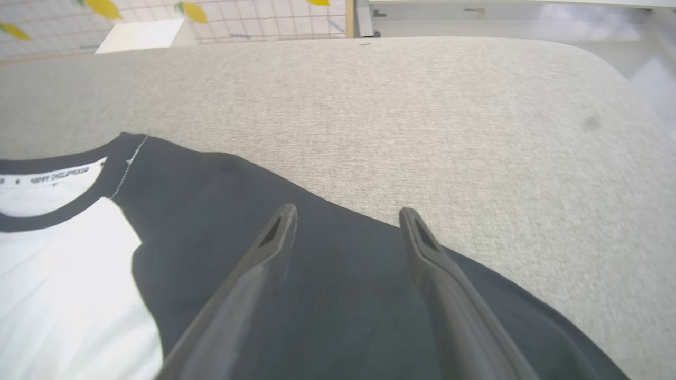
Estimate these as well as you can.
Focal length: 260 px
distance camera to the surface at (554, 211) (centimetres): 18.6
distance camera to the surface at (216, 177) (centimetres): 18.2
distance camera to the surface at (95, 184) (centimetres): 19.4
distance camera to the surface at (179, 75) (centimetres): 25.9
